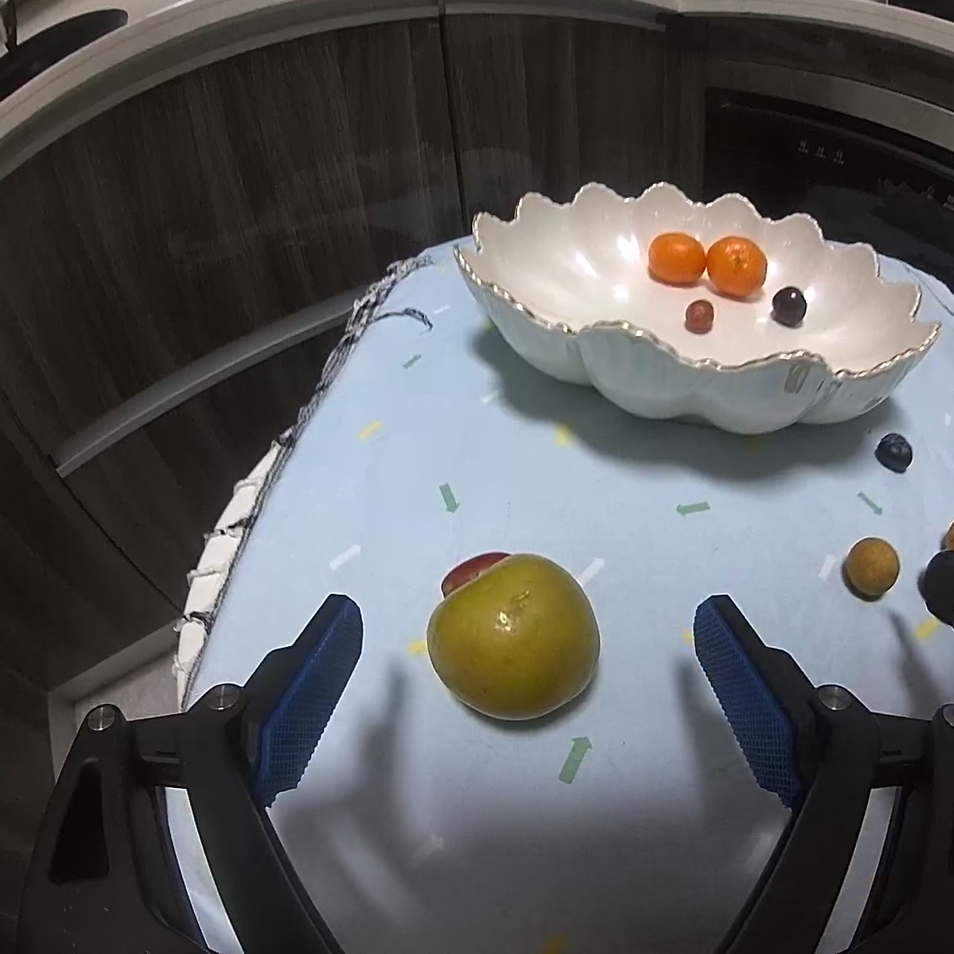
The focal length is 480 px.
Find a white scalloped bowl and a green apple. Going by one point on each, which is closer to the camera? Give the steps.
White scalloped bowl: pixel (729, 393), depth ≈ 16.7 cm
Green apple: pixel (514, 638), depth ≈ 11.3 cm
Compare the depths: 11.3 < 16.7
Answer: green apple
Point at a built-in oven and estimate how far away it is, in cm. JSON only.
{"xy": [883, 199], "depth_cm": 40.2}
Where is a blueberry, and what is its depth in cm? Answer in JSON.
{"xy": [893, 452], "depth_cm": 19.2}
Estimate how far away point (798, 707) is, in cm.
6.5
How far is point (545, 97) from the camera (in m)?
0.464
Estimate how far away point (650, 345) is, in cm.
15.8
